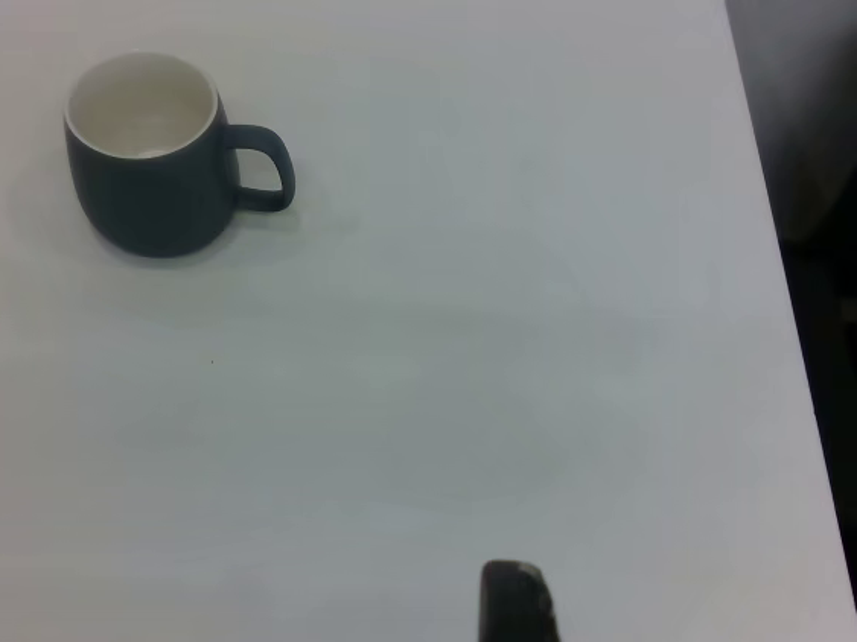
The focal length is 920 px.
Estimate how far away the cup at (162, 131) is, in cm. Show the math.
True size: about 11.1 cm
Edge pixels: (126, 55), (212, 238)
Apparent size = sqrt((212 - 126)^2 + (238 - 55)^2) = 202 px
Depth = focal length * true size / apparent size = 920 * 11.1 / 202 = 50.6 cm
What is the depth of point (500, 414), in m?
0.521
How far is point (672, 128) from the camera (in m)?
0.629
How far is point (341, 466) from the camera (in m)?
0.502
